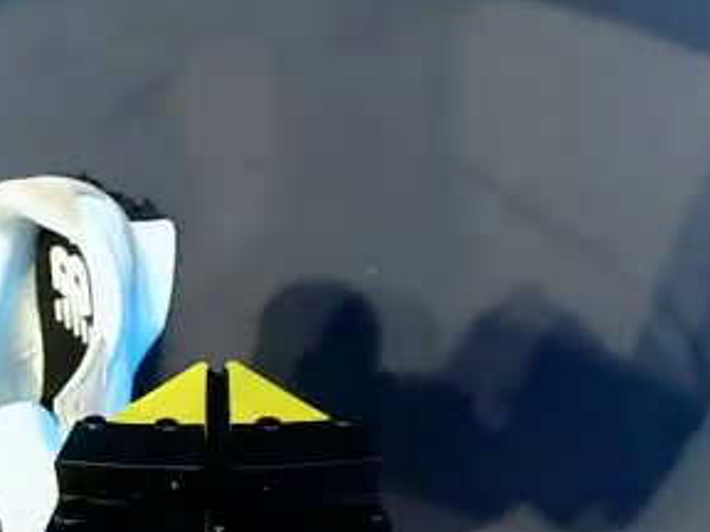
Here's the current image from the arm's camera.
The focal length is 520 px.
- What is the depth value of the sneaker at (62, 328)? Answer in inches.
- Roughly 11 in from the viewpoint.
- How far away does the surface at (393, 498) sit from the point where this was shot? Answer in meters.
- Its depth is about 0.30 m.
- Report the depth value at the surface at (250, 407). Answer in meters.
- About 0.10 m from the camera.
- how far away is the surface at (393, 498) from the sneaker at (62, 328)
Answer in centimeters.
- My estimate is 22 cm.
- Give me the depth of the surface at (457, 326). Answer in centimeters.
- Looks like 31 cm.
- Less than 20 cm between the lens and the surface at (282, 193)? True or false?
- false
